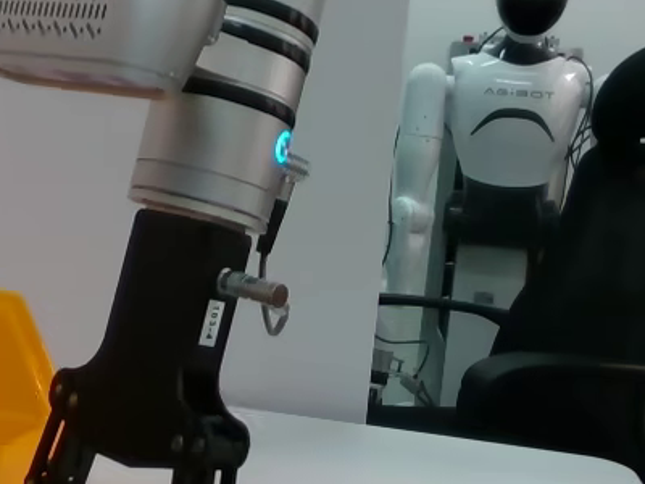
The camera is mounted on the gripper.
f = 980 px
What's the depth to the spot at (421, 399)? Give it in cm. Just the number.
246.5
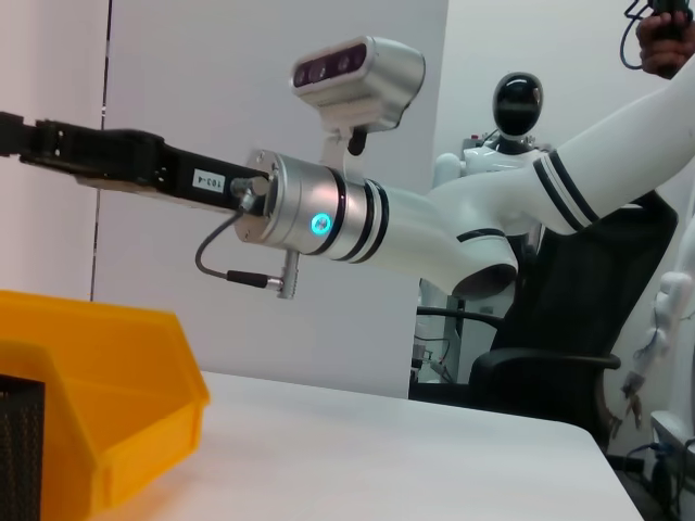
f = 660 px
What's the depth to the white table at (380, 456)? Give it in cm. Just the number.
58.1
